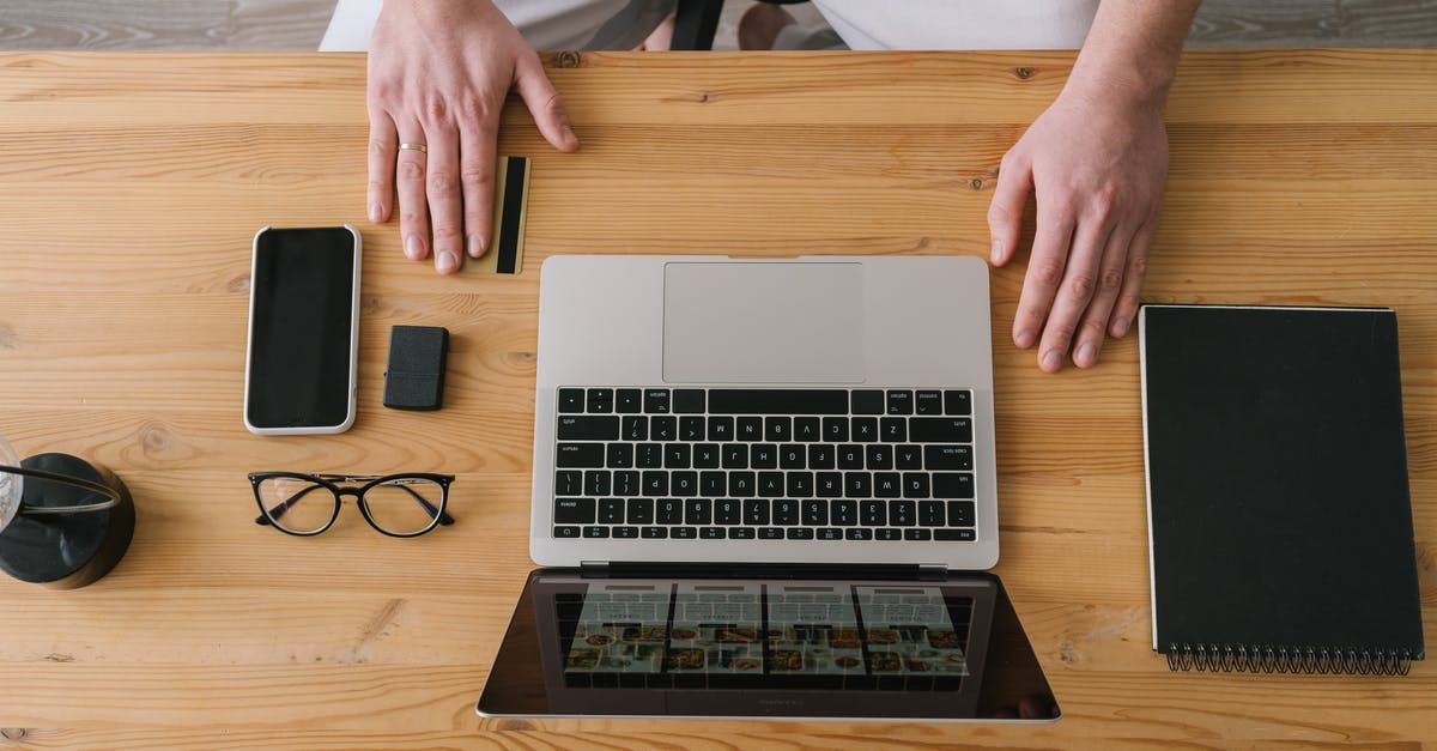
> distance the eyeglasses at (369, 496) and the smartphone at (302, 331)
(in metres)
Around 0.13 metres.
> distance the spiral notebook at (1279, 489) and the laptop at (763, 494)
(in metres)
Around 0.33 metres.
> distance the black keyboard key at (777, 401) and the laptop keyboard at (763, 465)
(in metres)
Around 0.04 metres.
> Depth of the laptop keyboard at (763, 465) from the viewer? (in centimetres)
Its depth is about 66 centimetres.
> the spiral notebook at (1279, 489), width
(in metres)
It's about 0.17 metres across.
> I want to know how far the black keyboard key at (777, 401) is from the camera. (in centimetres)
About 67 centimetres from the camera.
